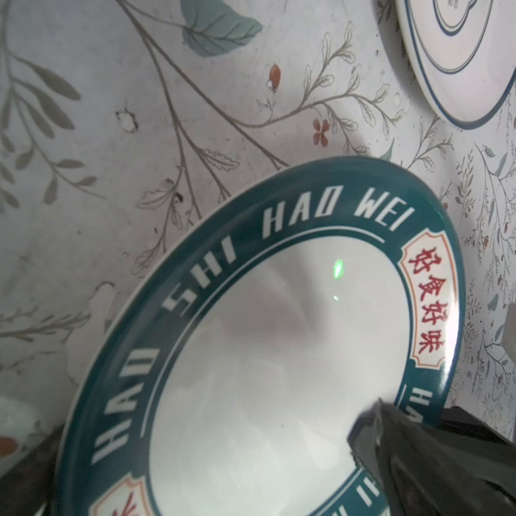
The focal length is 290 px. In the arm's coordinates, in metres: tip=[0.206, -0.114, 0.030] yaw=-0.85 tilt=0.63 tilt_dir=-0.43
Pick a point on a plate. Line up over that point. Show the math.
Plate: at (295, 316)
Where the gripper would land: (213, 396)
Offset right in the image ≈ 0.036 m
Offset up in the image ≈ 0.021 m
Image right, in the arm's axes = (cos(yaw), sin(yaw)) = (cos(-0.85), sin(-0.85)) = (0.660, -0.751)
Image up, in the arm's axes = (-sin(yaw), cos(yaw)) = (0.751, 0.660)
Move = offset right * image right + offset up * image up = 0.036 * (0.660, -0.751) + 0.021 * (0.751, 0.660) = (0.040, -0.013) m
Goal = tip + move = (0.206, -0.114) + (0.040, -0.013) = (0.246, -0.127) m
Distance to move = sqrt(0.040^2 + (-0.013)^2) = 0.042 m
Lined up already (within 0.02 m)? 0.042 >= 0.02, so no
